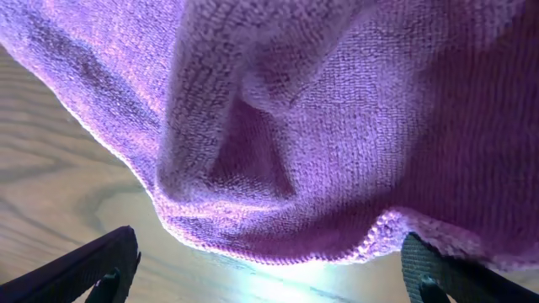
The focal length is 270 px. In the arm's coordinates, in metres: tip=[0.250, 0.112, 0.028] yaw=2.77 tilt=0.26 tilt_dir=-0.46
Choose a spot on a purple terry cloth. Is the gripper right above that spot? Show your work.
Purple terry cloth: pixel (317, 123)
Spot straight below the gripper: (283, 205)
Gap right in the picture ≈ 0.012 m
Gap up in the picture ≈ 0.036 m
Picture right, in the arm's axes = (cos(yaw), sin(yaw)) = (cos(2.77), sin(2.77)) = (-0.932, 0.363)
Picture up, in the arm's axes = (-sin(yaw), cos(yaw)) = (-0.363, -0.932)
Move = gap right × picture right + gap up × picture up = 0.012 × (-0.932, 0.363) + 0.036 × (-0.363, -0.932) = (-0.024, -0.029) m
Goal = tip + move = (0.250, 0.112) + (-0.024, -0.029) = (0.226, 0.083) m
Distance to move = √((-0.024)² + (-0.029)²) = 0.038 m
Lined up (within 0.02 m)? 0.038 ≥ 0.02, so no
